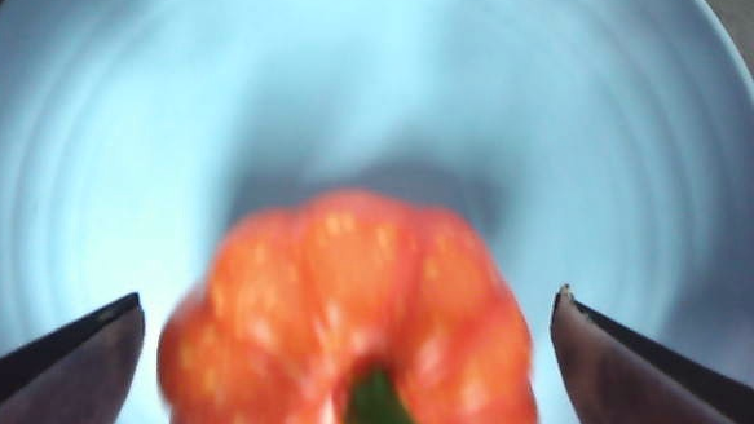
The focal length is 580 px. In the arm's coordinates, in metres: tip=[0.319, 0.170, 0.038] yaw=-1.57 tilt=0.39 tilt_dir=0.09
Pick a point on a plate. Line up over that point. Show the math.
Plate: at (217, 54)
Where the gripper would land: (349, 308)
Offset right in the image ≈ -0.037 m
Offset up in the image ≈ 0.064 m
Image right, in the arm's axes = (cos(yaw), sin(yaw)) = (cos(-1.57), sin(-1.57)) = (0.001, -1.000)
Image up, in the arm's axes = (-sin(yaw), cos(yaw)) = (1.000, 0.001)
Move = offset right · image right + offset up · image up = -0.037 · (0.001, -1.000) + 0.064 · (1.000, 0.001) = (0.064, 0.037) m
Goal = tip + move = (0.319, 0.170) + (0.064, 0.037) = (0.383, 0.207) m
Length of the move = √(0.064² + 0.037²) = 0.074 m
Already lined up (within 0.02 m)? 0.074 ≥ 0.02, so no
